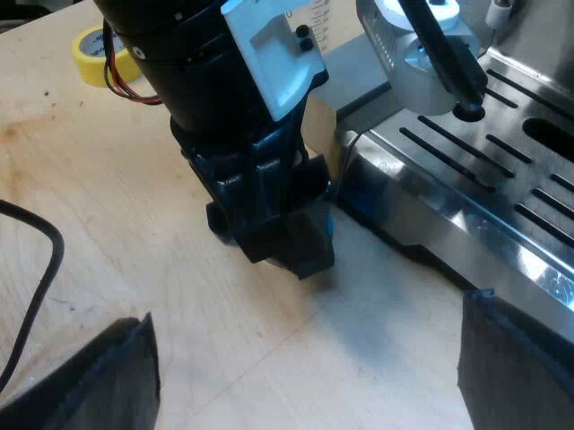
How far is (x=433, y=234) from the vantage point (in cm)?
29.8

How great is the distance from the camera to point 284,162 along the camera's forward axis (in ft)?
0.726

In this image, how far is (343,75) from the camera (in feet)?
1.199

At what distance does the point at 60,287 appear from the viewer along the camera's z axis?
0.332 meters

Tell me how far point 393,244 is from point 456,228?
63 millimetres

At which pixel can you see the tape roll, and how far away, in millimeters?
[87, 63], 433 millimeters

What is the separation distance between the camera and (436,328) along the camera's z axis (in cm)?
30.5

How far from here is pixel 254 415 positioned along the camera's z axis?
27.9 cm

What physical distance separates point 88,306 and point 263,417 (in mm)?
124

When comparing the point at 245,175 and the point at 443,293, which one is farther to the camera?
the point at 443,293

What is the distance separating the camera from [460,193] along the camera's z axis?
291 mm

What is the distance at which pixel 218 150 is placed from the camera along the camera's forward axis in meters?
0.227

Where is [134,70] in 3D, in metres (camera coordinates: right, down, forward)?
(-0.131, -0.127, 0.451)

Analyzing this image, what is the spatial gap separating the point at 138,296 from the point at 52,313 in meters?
0.049

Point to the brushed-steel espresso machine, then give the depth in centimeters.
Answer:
[421,193], 29.7 centimeters

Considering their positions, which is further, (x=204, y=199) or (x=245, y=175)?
(x=204, y=199)

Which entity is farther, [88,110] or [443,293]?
[88,110]

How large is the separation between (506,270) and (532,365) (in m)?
0.201

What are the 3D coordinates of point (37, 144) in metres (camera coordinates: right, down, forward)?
(-0.192, -0.060, 0.411)
